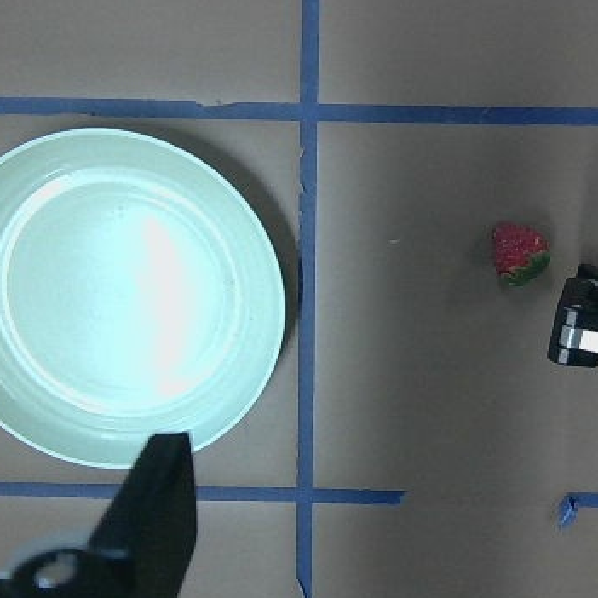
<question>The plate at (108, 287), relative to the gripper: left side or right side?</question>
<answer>left</answer>
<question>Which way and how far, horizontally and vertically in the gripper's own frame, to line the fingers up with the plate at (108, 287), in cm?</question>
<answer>17.4cm to the left / 3.9cm down</answer>
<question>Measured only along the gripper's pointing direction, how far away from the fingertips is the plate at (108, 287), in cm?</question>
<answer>about 30.1cm</answer>
